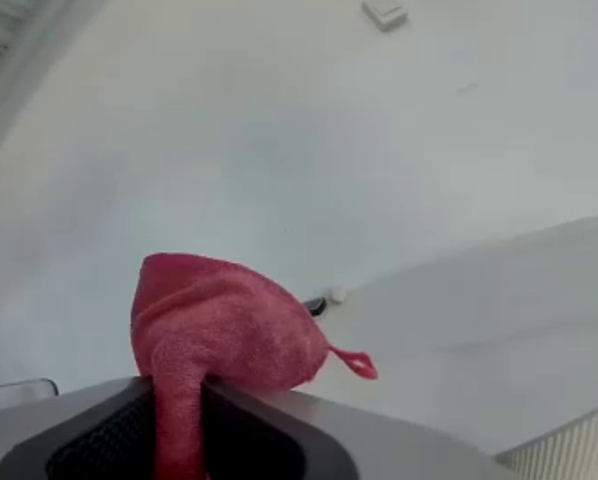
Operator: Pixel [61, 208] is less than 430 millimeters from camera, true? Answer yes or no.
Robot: No
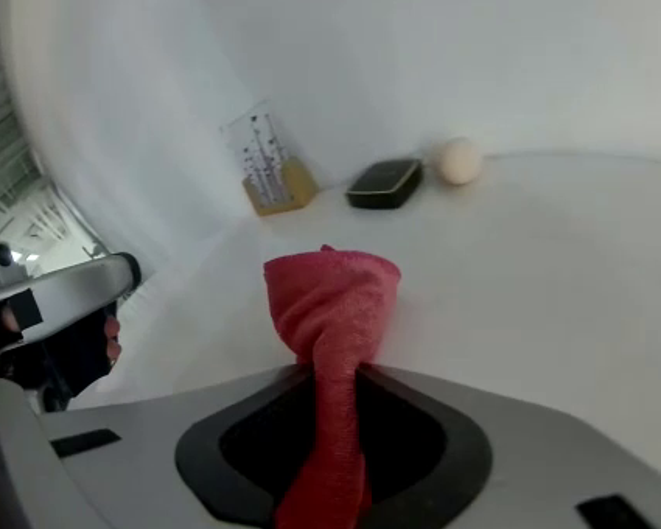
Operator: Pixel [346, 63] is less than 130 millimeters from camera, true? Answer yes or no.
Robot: No
